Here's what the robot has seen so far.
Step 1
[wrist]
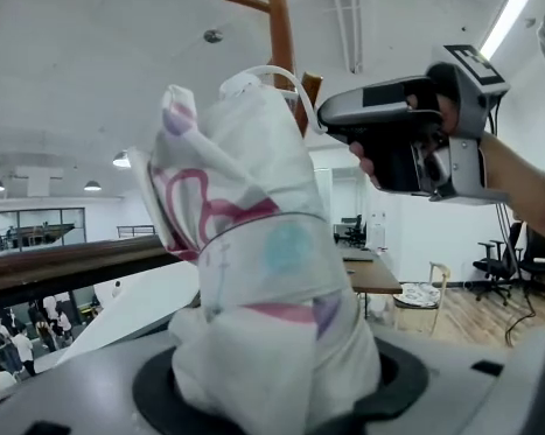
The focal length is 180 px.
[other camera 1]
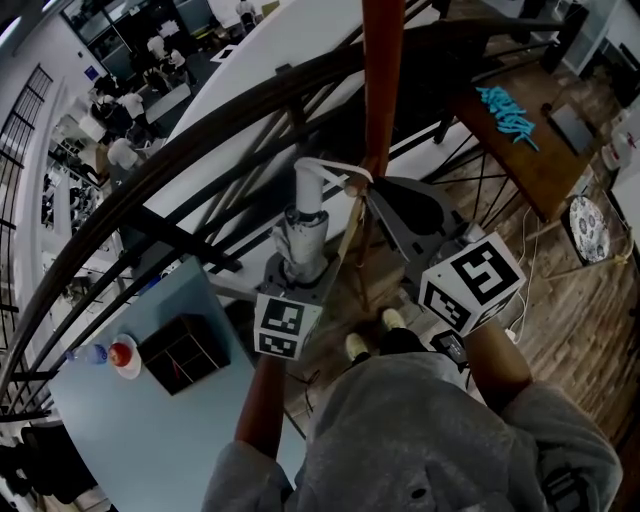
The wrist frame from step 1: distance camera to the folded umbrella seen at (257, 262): 7.6 cm
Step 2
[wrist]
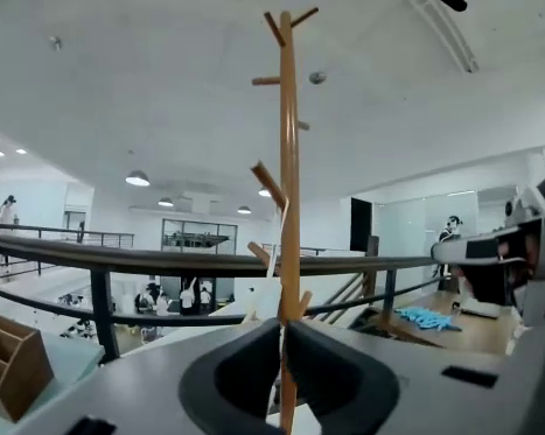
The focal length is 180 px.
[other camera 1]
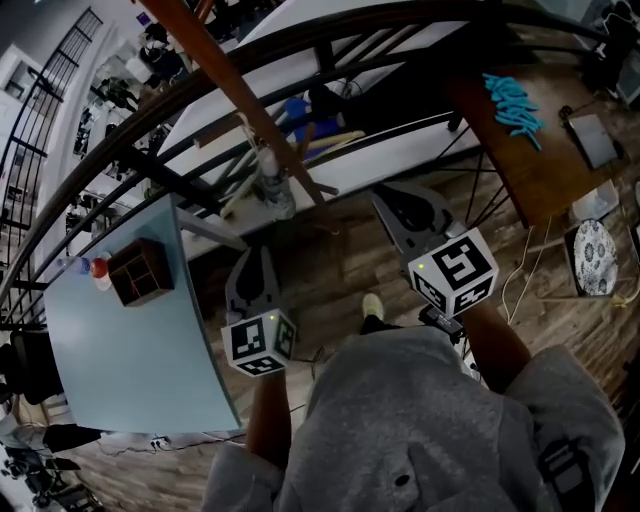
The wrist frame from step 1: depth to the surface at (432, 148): 12.4 cm
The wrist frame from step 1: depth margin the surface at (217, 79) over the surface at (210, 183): 255.8 cm
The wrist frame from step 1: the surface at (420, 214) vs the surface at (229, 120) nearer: the surface at (229, 120)
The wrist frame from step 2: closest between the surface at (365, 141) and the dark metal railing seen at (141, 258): the dark metal railing seen at (141, 258)
